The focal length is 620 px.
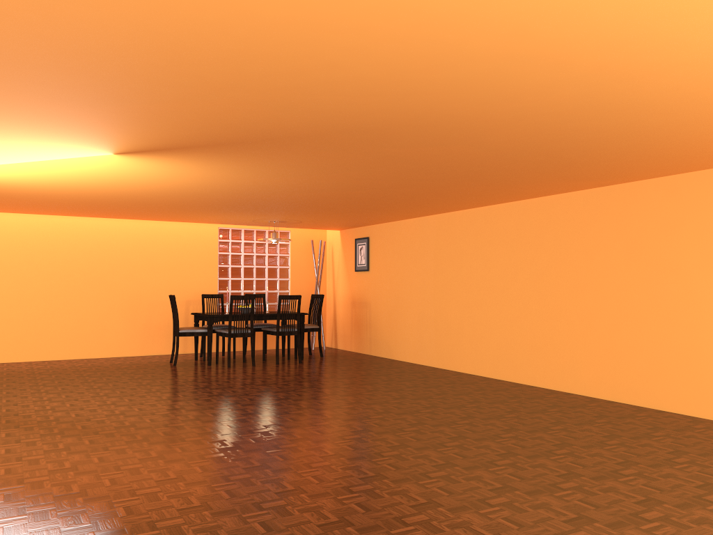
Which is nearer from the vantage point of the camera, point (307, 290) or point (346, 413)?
point (346, 413)

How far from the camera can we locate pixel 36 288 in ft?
24.3

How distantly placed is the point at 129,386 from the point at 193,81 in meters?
3.81

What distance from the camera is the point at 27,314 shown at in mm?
7340

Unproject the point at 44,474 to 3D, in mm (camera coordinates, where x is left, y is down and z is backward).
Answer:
(1485, 987, -2943)

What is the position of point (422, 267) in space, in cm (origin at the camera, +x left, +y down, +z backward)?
(-76, 0, -717)

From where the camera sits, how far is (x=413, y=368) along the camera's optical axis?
22.3 feet

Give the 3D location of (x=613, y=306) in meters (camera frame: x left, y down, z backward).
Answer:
(-2.04, 0.31, -4.89)

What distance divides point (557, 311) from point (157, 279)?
5135 mm

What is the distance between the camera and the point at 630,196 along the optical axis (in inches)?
188

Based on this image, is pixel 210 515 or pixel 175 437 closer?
pixel 210 515

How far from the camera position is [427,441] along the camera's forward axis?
11.8 feet

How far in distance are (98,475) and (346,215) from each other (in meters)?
4.57

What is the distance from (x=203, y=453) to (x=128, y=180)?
2390 mm

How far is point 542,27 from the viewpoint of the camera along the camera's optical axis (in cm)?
194

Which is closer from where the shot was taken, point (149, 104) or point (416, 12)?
point (416, 12)

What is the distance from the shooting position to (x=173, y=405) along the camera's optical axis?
4677 mm

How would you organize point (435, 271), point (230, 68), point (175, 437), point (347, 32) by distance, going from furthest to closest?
point (435, 271)
point (175, 437)
point (230, 68)
point (347, 32)

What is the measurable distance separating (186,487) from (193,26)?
76.2 inches

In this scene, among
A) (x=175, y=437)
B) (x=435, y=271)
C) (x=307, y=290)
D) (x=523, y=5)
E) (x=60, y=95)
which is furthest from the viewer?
(x=307, y=290)

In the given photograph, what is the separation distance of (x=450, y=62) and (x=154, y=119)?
1.54 metres

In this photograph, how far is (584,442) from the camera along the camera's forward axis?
3594 mm

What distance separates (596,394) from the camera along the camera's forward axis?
5.02 m
